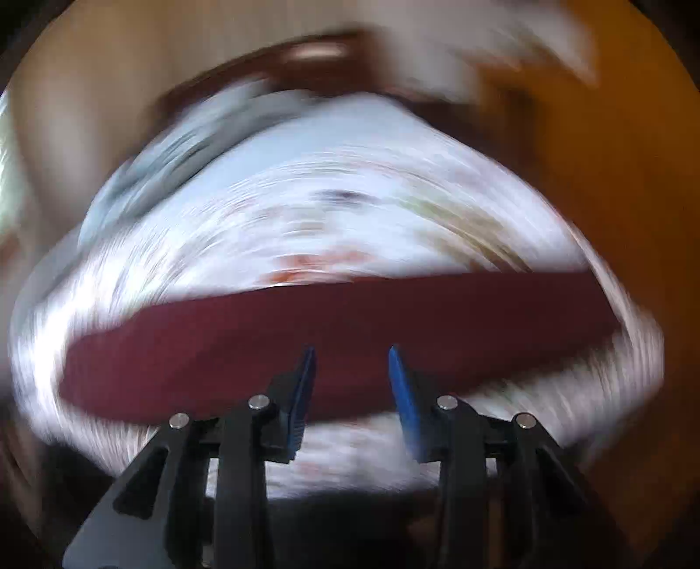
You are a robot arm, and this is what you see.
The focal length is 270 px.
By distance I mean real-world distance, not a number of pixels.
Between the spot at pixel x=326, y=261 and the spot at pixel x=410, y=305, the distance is 12.5 centimeters.
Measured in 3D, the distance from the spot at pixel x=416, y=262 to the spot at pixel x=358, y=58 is 187.7 centimeters.
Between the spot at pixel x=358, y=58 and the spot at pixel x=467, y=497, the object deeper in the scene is the spot at pixel x=358, y=58.
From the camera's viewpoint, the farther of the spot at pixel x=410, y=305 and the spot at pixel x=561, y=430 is the spot at pixel x=410, y=305.
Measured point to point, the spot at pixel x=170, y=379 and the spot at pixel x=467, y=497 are 30.6 centimeters apart.
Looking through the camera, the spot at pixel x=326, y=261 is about 33.4 centimeters away.
